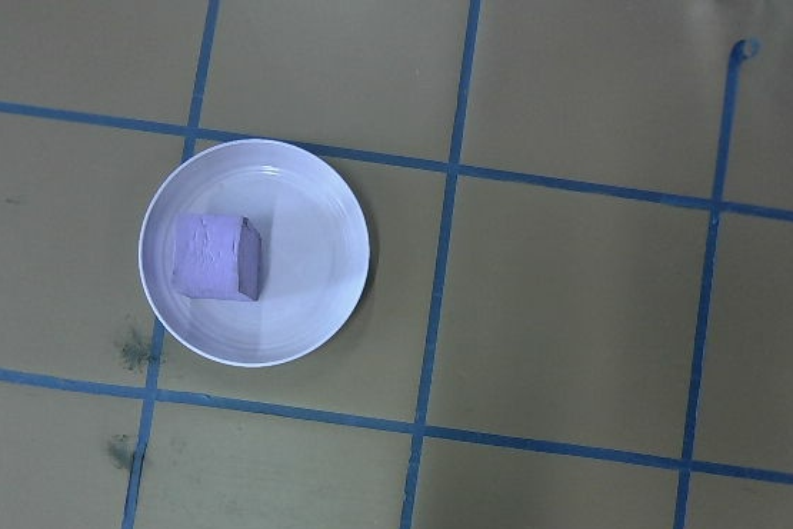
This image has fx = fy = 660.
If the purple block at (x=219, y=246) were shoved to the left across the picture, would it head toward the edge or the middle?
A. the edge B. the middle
A
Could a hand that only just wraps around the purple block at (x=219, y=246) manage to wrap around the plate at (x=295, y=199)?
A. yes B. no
B
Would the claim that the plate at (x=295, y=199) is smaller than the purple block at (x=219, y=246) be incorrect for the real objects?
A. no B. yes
B
